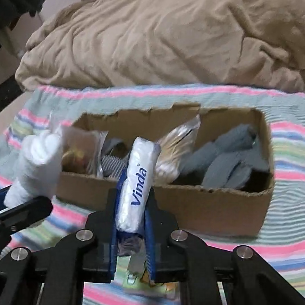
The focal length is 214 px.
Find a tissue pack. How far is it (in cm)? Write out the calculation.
Location: (138, 185)
Endpoints: (118, 193), (146, 199)
Size in the image = sqrt((146 - 118)**2 + (199 - 193)**2) = 29 px
Real size ~ 1.5 cm
Depth = focal length * real size / size in the image = 214 * 1.5 / 29 = 11.1 cm
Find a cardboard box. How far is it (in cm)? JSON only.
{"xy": [220, 205], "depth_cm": 14.8}
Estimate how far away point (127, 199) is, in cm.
10.7
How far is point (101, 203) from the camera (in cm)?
22.3
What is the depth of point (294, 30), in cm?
24.2
